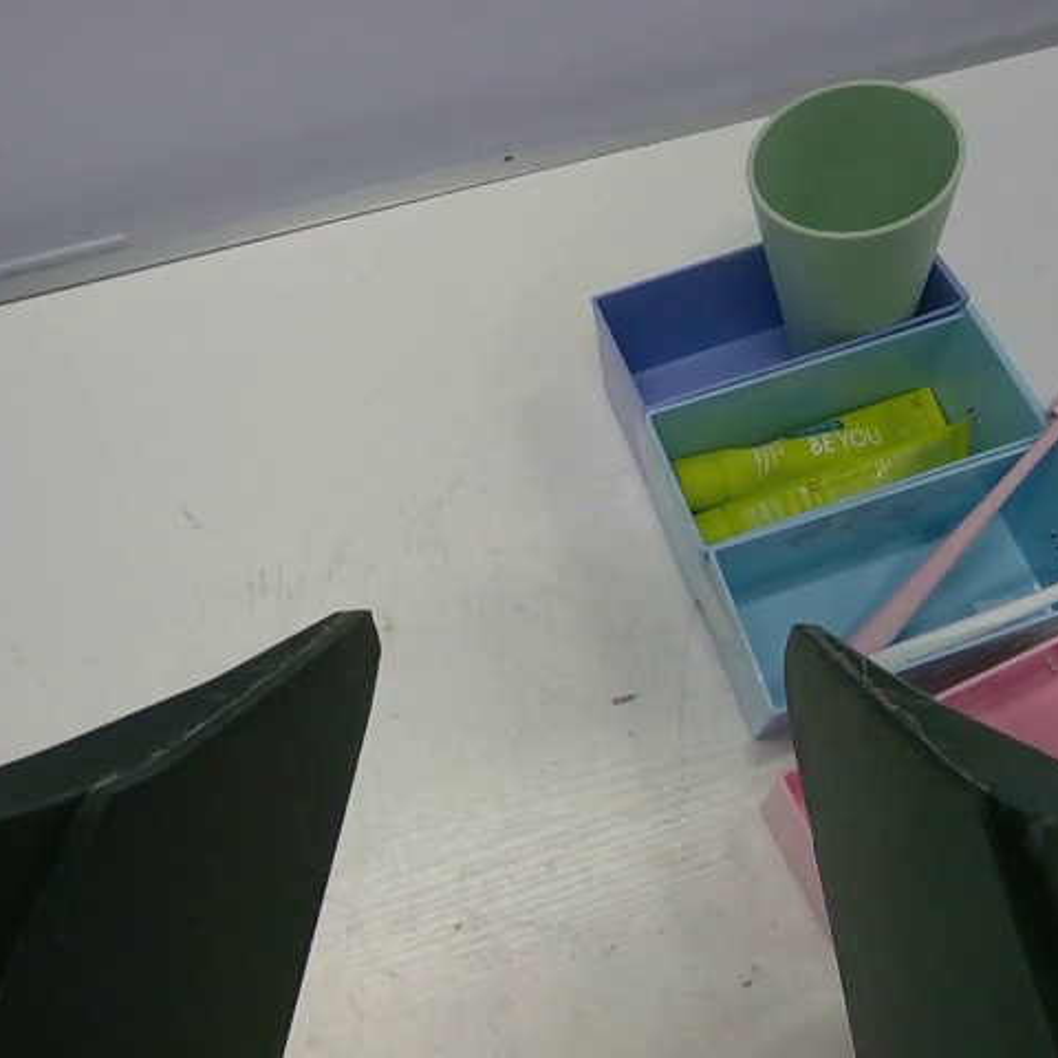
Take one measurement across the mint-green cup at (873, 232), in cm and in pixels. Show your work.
Physical size ≈ 10.7 cm
Edge pixels: (835, 85), (898, 323)
Size in pixels = √((898 − 835)² + (323 − 85)²) = 246 px
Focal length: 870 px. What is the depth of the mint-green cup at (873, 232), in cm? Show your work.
Depth = focal length × physical size / size in pixels = 870 × 10.7 / 246 = 37.8 cm
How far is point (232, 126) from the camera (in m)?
0.539
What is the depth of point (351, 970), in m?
0.371
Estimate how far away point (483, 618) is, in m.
0.436
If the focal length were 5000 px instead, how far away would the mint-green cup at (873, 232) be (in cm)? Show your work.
Depth = focal length × physical size / size in pixels = 5000 × 10.7 / 246 = 217.5 cm
